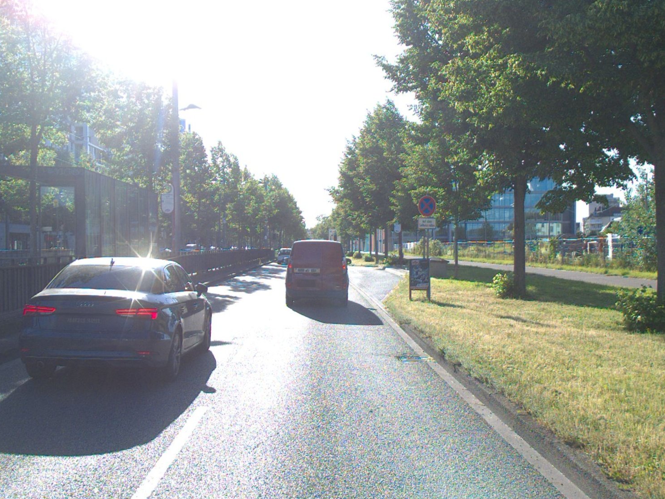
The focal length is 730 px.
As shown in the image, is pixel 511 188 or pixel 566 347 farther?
pixel 511 188

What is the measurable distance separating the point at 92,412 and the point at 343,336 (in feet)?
22.3

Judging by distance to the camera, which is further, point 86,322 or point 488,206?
point 488,206

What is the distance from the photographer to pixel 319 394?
7955 mm

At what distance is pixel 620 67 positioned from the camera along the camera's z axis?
456 inches

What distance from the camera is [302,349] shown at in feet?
37.7

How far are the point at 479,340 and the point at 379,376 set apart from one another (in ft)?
8.14

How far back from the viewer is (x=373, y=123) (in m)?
53.9

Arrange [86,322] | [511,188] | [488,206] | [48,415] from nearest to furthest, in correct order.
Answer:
[48,415] → [86,322] → [511,188] → [488,206]

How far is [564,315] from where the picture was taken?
16424mm

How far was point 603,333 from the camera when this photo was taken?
1255cm

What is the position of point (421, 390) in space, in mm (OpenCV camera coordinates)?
(1023, 1542, 8394)

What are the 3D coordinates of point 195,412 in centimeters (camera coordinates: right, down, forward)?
(-131, 148, 694)

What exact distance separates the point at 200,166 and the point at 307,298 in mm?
14535

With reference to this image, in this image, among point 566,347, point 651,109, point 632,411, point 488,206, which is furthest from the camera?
point 488,206

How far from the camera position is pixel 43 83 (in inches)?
560

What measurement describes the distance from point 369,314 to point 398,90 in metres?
10.5

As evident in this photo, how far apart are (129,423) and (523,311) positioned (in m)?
12.5

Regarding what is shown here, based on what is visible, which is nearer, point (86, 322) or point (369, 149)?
point (86, 322)

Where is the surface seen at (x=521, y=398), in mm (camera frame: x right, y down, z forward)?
(1834, 1373, 7092)

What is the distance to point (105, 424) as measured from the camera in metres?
6.44

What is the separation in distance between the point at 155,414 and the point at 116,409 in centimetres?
51

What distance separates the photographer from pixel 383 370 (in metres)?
9.69
